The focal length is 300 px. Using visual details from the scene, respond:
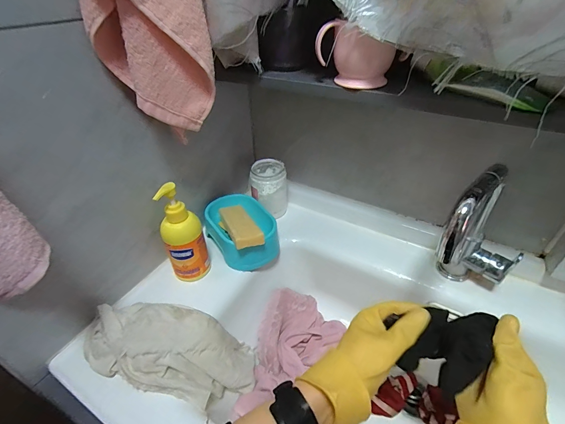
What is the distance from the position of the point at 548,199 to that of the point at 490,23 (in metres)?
0.346

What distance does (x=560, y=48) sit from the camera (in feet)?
0.776

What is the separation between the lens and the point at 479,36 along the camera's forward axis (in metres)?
0.256

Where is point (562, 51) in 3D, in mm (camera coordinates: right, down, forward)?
(224, -128, 237)

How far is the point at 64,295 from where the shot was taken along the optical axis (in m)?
0.412

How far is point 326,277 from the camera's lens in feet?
1.945

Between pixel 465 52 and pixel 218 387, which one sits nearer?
pixel 465 52

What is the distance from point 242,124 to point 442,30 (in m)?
0.405

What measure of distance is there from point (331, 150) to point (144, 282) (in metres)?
0.418

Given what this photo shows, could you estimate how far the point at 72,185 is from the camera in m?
0.383

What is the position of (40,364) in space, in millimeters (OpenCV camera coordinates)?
(-327, 206, 414)

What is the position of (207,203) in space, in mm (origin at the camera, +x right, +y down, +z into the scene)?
(-146, -17, 590)

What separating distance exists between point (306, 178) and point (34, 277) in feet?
1.530

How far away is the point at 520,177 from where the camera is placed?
475 millimetres

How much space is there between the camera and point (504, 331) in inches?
12.77

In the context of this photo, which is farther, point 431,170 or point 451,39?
point 431,170

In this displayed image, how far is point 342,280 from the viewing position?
1.921 feet

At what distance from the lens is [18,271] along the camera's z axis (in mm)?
272

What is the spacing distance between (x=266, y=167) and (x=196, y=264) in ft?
0.832

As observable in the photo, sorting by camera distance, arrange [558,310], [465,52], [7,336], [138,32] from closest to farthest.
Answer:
[465,52] < [138,32] < [7,336] < [558,310]

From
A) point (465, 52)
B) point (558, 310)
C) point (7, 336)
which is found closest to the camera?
point (465, 52)

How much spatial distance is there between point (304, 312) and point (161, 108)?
0.412 m

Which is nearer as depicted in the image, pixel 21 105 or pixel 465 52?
pixel 465 52
